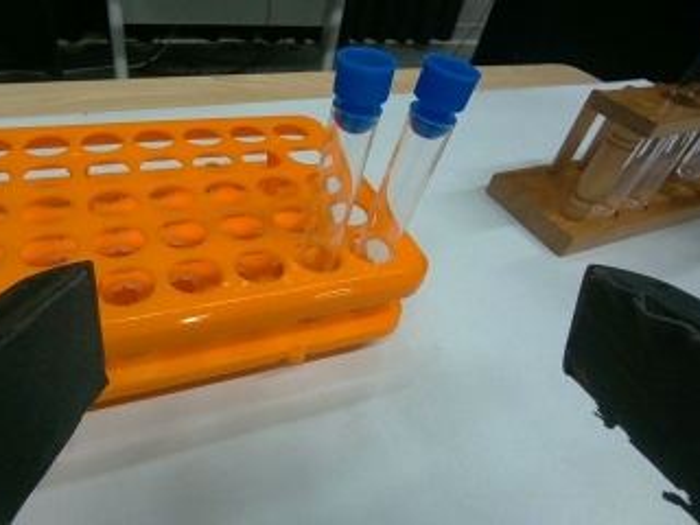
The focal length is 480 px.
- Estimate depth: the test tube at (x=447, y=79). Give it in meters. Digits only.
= 0.128
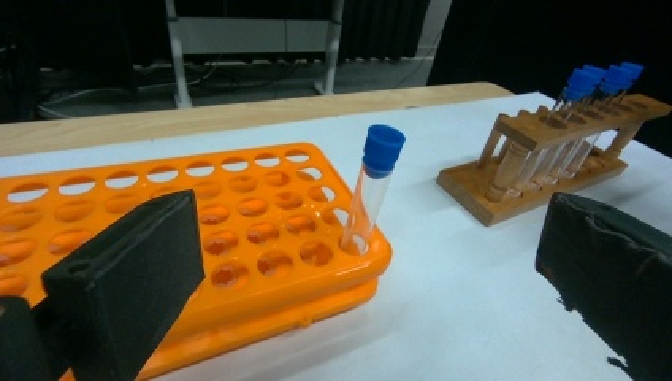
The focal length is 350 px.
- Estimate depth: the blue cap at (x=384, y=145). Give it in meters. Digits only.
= 0.143
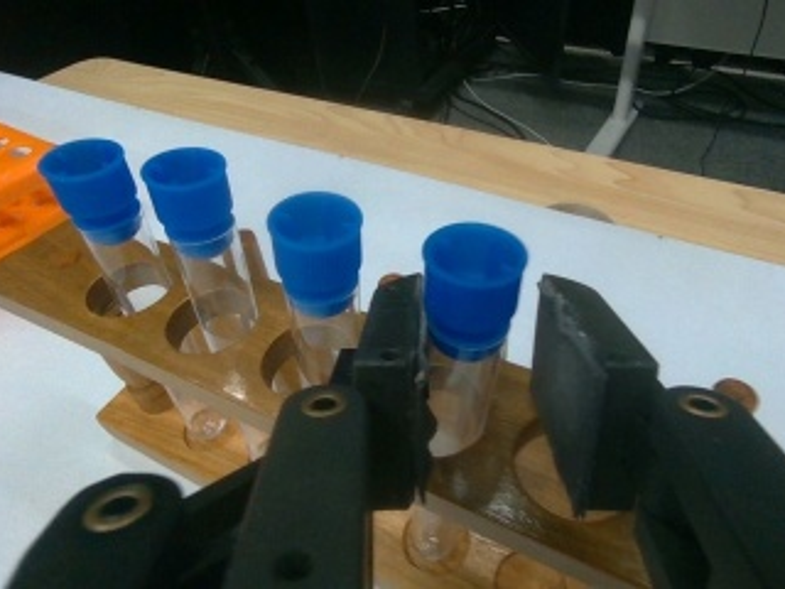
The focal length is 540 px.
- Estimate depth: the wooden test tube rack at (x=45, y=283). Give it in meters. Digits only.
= 0.144
